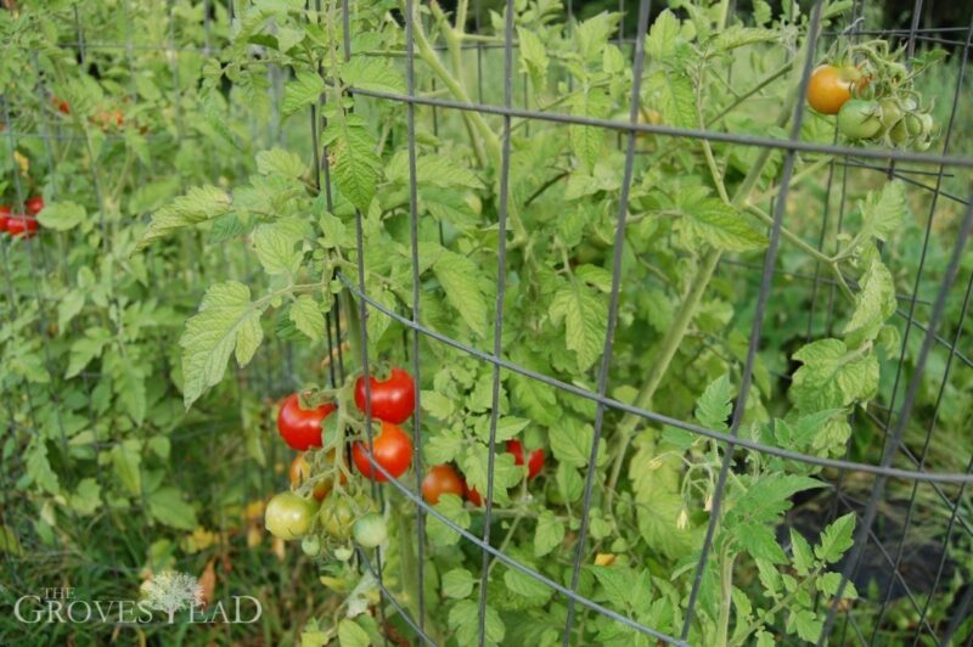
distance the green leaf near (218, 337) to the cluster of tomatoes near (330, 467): 11.8 centimetres.
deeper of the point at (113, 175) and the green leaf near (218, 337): The point at (113, 175).
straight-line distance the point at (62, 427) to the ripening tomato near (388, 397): 40.4 centimetres.
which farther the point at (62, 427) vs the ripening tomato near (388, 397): The point at (62, 427).
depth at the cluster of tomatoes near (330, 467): 74.6 centimetres.
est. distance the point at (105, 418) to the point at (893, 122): 68.3 centimetres.
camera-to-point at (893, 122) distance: 64.0 centimetres.
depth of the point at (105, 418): 105.4 centimetres.
